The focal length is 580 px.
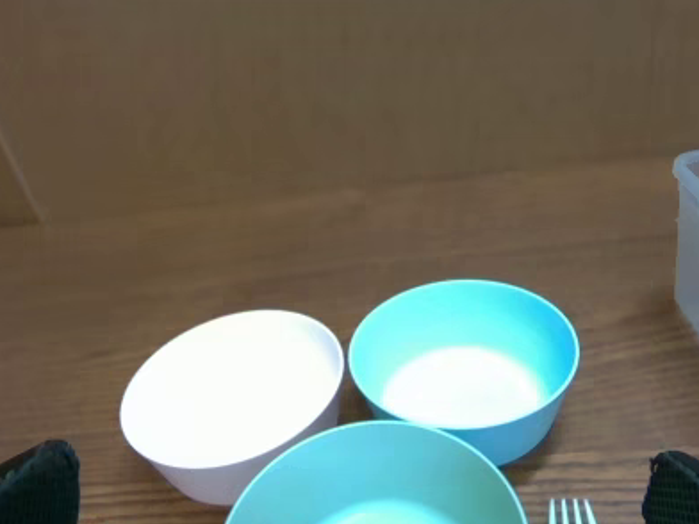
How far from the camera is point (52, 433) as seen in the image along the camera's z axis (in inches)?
14.43

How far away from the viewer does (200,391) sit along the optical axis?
1.190 ft

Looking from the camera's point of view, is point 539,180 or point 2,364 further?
point 539,180

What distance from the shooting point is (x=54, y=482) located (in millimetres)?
89

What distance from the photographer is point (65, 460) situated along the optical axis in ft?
0.302

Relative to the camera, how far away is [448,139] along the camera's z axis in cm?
58.1

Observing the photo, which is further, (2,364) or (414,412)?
(2,364)

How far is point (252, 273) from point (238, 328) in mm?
132

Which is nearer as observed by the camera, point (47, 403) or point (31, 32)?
point (47, 403)

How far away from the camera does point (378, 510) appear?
0.890ft

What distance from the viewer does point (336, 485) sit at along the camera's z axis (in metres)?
0.267

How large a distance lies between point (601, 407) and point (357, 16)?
0.393 metres

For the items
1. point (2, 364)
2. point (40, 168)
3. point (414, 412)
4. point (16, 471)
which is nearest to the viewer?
point (16, 471)

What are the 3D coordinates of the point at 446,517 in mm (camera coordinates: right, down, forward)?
(44, 116, 259)

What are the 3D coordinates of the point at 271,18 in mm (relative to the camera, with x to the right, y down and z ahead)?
(-70, -222, 532)

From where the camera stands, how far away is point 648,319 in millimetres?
366

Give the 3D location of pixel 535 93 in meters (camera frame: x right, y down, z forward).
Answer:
(0.179, -0.162, 0.550)

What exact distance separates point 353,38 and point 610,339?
35.0cm

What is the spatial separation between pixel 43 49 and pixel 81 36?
0.042m

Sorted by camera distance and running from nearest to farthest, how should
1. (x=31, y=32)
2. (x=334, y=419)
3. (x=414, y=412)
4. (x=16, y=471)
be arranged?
1. (x=16, y=471)
2. (x=334, y=419)
3. (x=414, y=412)
4. (x=31, y=32)

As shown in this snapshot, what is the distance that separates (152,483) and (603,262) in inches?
13.44

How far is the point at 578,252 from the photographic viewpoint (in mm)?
447

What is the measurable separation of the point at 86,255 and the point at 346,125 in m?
0.289
